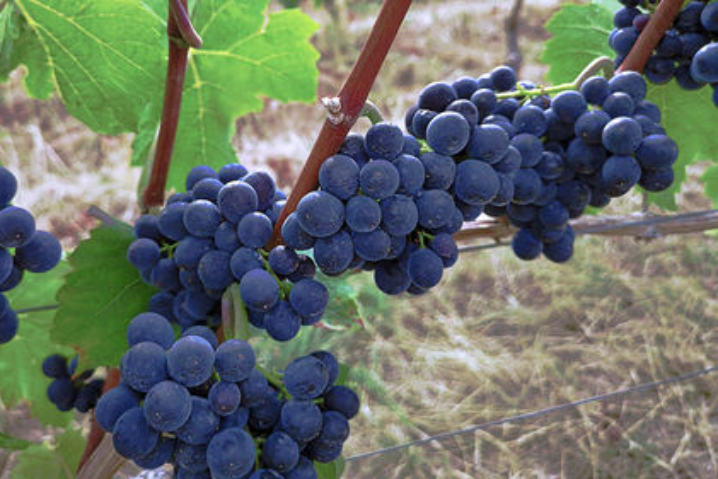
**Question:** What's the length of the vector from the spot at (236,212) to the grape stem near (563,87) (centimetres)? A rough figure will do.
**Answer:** 13 centimetres

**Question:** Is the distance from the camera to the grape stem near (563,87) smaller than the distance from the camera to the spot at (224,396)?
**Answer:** no

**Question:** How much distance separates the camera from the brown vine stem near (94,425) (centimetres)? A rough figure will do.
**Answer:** 41 centimetres

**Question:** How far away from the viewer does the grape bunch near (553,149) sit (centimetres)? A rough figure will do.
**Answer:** 36 centimetres

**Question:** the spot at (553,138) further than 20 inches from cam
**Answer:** no

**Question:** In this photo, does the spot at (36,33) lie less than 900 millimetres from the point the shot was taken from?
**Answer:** yes

